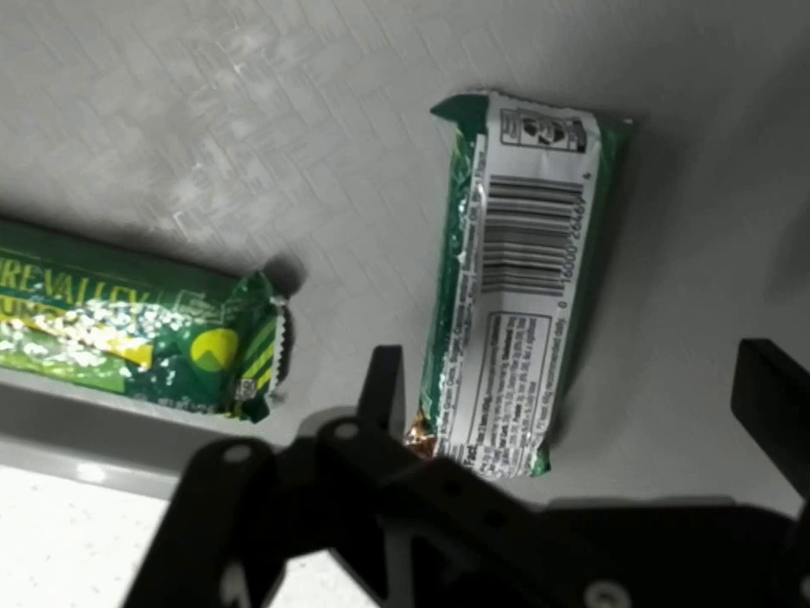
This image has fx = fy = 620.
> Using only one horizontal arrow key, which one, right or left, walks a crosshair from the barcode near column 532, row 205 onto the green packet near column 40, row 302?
left
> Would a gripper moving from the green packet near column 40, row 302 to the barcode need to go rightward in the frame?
yes
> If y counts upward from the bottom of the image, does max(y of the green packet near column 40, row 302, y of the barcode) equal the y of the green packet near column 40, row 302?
no
